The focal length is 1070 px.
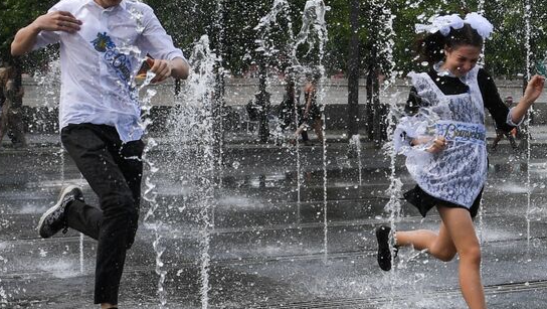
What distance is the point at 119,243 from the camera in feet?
16.3

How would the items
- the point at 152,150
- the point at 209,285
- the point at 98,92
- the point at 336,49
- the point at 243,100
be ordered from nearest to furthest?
the point at 98,92, the point at 209,285, the point at 152,150, the point at 336,49, the point at 243,100

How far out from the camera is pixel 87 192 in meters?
14.5

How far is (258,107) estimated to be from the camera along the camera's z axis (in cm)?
3285

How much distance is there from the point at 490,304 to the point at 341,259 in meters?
2.04

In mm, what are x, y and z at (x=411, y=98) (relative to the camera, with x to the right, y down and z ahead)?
(721, -294, 5552)

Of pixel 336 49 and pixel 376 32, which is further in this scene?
pixel 336 49

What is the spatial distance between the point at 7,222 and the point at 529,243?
5.23 meters

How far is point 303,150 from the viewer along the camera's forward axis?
82.9 ft

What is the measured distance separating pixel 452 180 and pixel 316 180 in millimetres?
10851

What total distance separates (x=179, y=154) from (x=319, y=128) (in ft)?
13.2

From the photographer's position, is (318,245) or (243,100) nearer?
(318,245)

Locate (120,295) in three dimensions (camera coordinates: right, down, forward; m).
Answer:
(-0.98, 0.90, 6.85)

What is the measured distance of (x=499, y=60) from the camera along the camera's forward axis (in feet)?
102

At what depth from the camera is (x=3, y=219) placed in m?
11.2

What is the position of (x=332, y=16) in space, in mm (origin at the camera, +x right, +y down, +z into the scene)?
(1521, -3563, 27567)

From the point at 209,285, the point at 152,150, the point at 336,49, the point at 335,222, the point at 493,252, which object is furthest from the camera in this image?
the point at 336,49

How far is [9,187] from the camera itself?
15.2 m

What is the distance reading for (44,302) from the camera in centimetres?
663

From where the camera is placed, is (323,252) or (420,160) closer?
(420,160)

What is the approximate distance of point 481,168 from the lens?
5.48m

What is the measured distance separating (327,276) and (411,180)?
945 cm

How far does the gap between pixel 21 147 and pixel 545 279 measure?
20465mm
